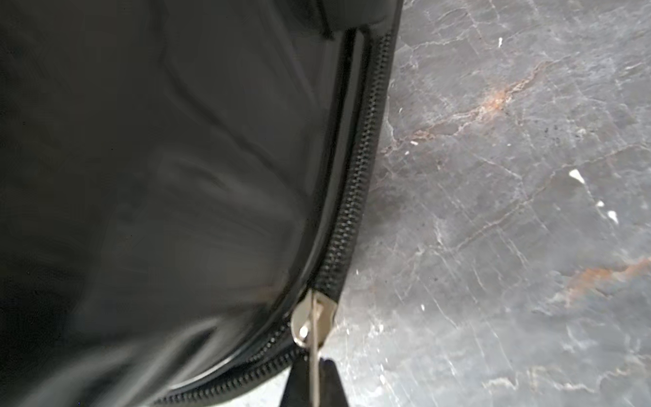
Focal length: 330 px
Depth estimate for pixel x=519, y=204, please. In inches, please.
Approximately 7.2 in.
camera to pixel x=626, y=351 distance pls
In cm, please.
Approximately 16.3 cm.
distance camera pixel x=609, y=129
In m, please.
Approximately 0.179 m.
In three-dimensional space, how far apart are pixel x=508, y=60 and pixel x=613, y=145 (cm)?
Approximately 7.0 cm.
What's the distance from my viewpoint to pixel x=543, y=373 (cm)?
Approximately 16.8 cm.
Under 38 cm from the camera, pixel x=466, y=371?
Yes.
